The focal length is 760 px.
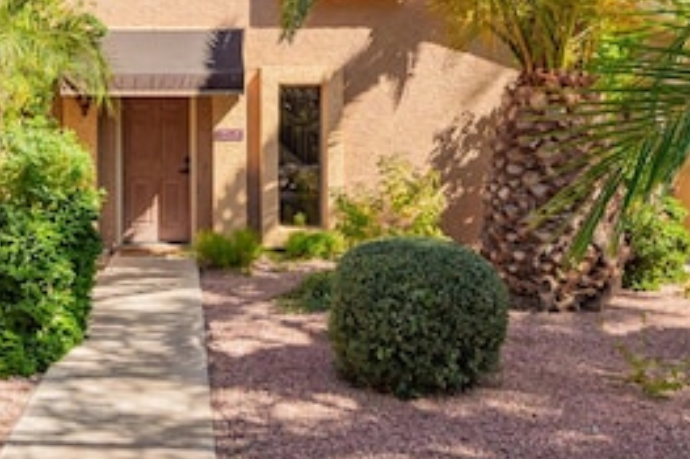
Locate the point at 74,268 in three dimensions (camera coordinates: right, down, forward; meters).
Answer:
(-2.96, 0.44, 8.05)

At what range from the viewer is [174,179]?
13467 mm

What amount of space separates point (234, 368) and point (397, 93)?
723cm

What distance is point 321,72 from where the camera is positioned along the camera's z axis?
12817 millimetres

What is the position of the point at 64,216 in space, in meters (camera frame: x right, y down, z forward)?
(-3.26, -0.14, 8.45)

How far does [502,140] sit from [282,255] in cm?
445

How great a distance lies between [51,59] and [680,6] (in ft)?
18.4

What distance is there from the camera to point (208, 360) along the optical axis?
24.7ft

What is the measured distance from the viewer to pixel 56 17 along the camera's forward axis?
27.4 ft

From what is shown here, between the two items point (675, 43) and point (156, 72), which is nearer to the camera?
point (675, 43)

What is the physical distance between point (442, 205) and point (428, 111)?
1733mm

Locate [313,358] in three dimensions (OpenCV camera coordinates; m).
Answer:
(-0.35, 1.21, 7.63)

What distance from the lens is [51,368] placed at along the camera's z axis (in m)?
7.00

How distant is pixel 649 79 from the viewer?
13.5 feet

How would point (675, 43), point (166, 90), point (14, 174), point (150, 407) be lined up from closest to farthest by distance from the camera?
1. point (675, 43)
2. point (150, 407)
3. point (14, 174)
4. point (166, 90)

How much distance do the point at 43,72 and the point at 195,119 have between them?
561 centimetres

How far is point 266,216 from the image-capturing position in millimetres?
12908

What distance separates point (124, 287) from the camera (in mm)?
10609

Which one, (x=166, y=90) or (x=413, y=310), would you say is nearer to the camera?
(x=413, y=310)

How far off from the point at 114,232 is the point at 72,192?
13.5 feet

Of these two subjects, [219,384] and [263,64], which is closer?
[219,384]

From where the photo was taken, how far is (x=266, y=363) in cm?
747

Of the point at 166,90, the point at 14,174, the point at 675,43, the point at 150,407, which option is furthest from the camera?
the point at 166,90
